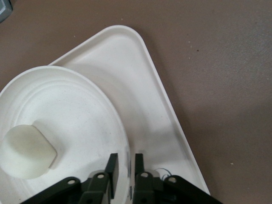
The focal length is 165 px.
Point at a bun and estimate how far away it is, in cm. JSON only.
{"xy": [26, 151], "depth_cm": 17.5}
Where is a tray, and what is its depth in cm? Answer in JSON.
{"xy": [127, 71], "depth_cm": 17.6}
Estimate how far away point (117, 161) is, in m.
0.151
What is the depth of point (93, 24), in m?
0.192
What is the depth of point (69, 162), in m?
0.197
